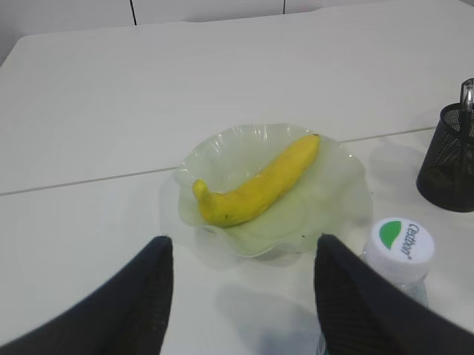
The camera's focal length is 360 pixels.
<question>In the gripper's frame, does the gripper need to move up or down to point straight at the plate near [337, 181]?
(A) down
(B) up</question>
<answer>A</answer>
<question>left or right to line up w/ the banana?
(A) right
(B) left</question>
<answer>A</answer>
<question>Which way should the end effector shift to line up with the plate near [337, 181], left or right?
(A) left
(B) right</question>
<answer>B</answer>
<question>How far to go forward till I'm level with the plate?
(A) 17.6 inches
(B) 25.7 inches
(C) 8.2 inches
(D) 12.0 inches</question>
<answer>D</answer>
